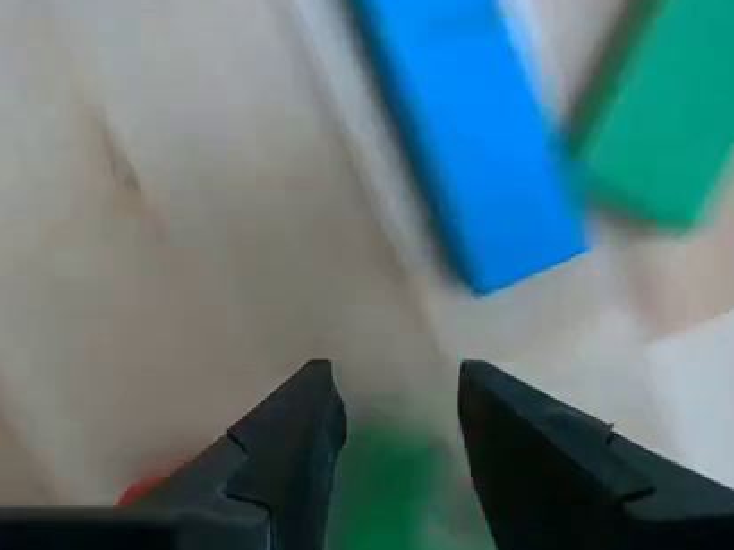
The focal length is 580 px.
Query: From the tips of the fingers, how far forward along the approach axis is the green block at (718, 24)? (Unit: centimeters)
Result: That'd be 1.5 centimeters.
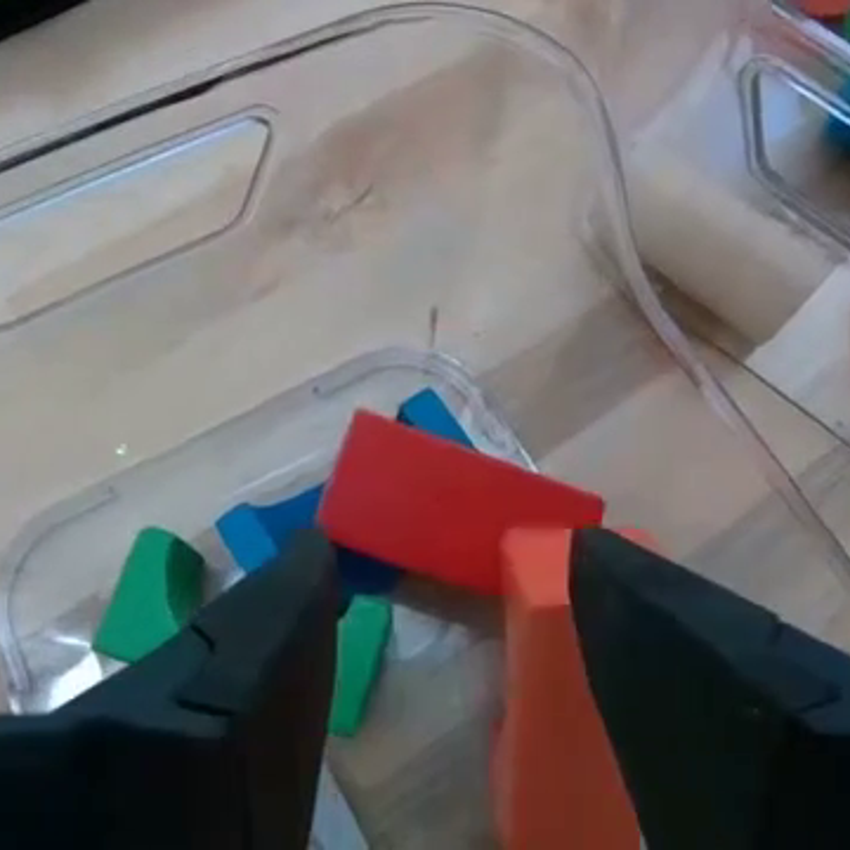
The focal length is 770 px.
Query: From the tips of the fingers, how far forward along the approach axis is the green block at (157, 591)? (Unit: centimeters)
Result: That'd be 5.6 centimeters.
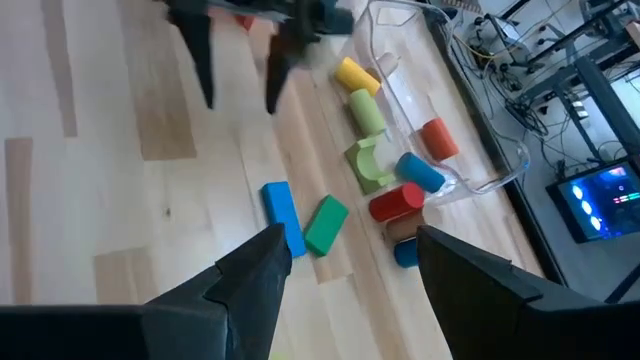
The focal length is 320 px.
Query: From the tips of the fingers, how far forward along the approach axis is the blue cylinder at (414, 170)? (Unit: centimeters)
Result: That'd be 29.5 centimeters.
